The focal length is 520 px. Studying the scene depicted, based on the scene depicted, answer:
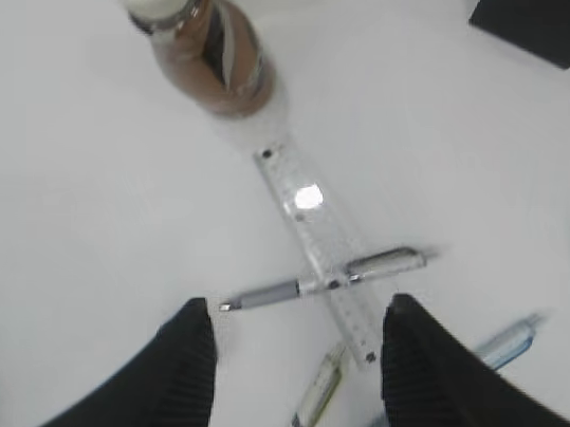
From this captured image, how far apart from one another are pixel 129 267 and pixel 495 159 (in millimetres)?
255

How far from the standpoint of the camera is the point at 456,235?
0.333m

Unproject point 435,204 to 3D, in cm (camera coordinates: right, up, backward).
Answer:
(9.8, 0.6, -33.5)

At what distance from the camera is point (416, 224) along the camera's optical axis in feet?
1.105

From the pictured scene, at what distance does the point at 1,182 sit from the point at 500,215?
34.4 cm

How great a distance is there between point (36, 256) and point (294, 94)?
213mm

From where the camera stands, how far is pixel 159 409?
78 millimetres

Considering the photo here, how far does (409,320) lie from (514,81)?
0.922 feet

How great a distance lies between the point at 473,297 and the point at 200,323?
26.8 centimetres

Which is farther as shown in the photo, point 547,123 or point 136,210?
point 136,210

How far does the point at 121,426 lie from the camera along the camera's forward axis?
0.071 meters

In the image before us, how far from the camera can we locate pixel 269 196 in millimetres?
351

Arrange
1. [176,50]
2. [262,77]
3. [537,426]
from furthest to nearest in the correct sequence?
1. [262,77]
2. [176,50]
3. [537,426]

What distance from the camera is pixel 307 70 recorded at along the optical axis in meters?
0.351

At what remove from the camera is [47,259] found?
371 mm

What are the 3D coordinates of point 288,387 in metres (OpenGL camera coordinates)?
(0.002, -0.114, -0.344)

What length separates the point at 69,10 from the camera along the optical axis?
377 mm

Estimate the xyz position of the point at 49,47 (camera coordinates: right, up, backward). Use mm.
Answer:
(-169, 120, -378)

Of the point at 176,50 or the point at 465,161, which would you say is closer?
the point at 176,50

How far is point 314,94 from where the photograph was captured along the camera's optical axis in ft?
1.147

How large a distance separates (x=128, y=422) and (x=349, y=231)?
0.914ft

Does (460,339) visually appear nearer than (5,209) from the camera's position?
Yes

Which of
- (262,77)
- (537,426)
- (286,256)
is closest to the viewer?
(537,426)
